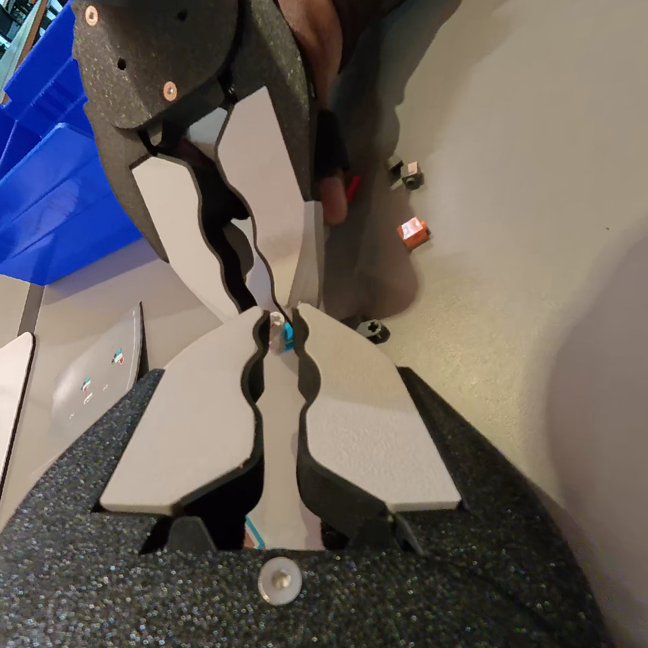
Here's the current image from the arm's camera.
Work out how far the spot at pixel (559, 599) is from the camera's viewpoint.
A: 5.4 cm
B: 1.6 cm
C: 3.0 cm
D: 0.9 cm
A
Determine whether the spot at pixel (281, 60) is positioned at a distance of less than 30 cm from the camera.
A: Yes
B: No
A
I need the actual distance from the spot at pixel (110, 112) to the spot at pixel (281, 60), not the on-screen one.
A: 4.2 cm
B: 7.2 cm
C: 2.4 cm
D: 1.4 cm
B
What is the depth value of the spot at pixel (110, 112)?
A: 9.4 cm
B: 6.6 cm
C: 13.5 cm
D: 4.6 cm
C
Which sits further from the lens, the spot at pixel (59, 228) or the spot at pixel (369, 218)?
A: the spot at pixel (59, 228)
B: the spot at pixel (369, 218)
A
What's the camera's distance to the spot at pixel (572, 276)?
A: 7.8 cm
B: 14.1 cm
B
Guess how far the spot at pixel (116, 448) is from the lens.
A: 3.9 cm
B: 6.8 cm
B
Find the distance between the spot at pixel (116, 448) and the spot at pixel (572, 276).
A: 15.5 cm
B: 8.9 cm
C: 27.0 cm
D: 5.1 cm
A
